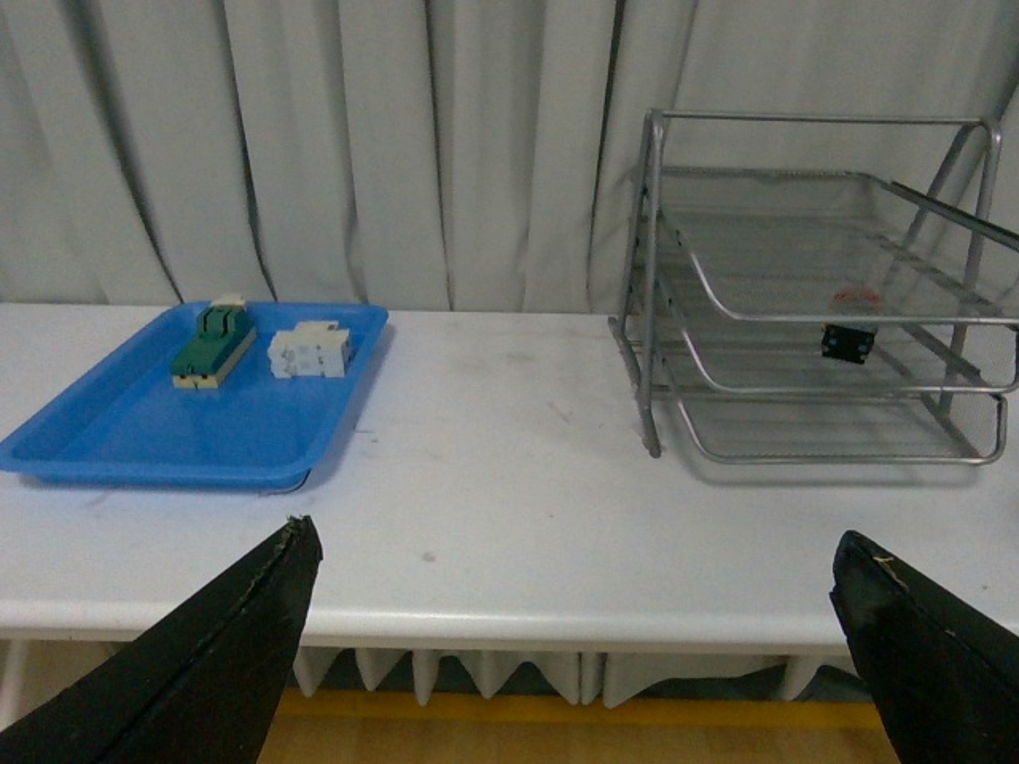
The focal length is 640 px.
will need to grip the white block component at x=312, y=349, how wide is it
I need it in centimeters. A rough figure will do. 8 centimetres
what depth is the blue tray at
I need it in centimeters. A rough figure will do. 57 centimetres
